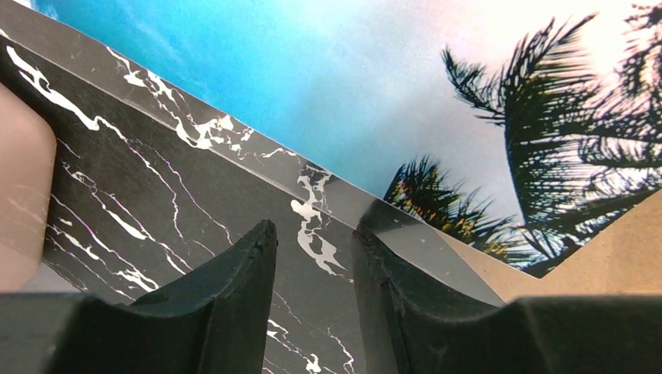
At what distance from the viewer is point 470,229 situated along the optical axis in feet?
0.392

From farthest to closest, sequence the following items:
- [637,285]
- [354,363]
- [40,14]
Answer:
1. [354,363]
2. [40,14]
3. [637,285]

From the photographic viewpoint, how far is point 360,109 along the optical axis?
11.0 cm

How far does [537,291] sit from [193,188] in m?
0.144

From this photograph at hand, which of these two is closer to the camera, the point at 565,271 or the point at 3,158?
the point at 565,271

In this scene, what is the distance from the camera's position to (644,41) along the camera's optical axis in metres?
0.078

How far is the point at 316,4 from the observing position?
0.098 metres

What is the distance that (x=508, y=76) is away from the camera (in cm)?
9.0

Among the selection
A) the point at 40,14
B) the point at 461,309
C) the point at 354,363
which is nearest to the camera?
the point at 461,309

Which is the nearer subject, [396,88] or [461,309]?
[461,309]

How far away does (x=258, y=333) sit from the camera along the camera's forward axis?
0.108 meters

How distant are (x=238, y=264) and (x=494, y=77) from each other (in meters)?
0.078

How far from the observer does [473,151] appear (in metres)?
0.105

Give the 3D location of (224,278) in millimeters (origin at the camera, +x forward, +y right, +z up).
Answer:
(88, -25, -21)

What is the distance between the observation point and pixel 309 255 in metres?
0.171

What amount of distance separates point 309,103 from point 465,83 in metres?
0.045

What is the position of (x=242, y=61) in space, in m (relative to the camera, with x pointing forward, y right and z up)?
(0.117, -0.028, 0.039)

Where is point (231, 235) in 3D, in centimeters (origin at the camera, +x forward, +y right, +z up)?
(18.4, -4.8, -2.3)

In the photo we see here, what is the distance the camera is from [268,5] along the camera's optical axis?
10.3 centimetres

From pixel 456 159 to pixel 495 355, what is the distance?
76 millimetres

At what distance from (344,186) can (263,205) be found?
42mm

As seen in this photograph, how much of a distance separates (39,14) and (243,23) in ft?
0.323
